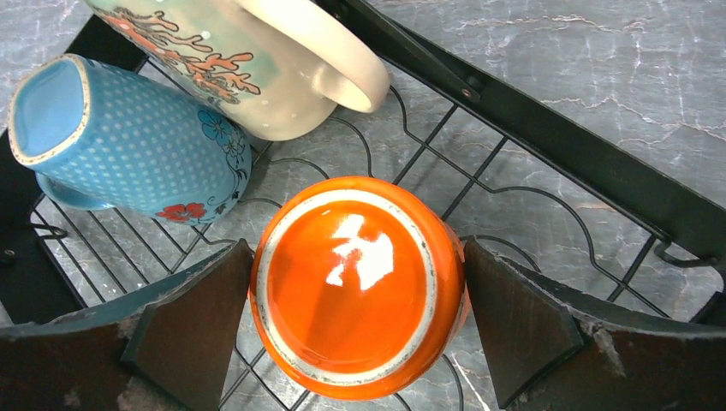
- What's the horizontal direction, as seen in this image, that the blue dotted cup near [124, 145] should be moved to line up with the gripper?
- Right.
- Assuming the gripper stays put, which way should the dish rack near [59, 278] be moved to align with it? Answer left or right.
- Right.
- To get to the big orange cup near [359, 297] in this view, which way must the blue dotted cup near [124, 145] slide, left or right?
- Right.
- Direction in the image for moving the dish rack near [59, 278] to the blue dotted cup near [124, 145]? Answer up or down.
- Up.
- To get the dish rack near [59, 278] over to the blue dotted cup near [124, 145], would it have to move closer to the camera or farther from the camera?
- Closer.
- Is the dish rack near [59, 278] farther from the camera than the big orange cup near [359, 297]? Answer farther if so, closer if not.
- Farther.
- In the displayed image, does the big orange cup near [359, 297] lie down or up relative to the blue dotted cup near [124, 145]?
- Down.
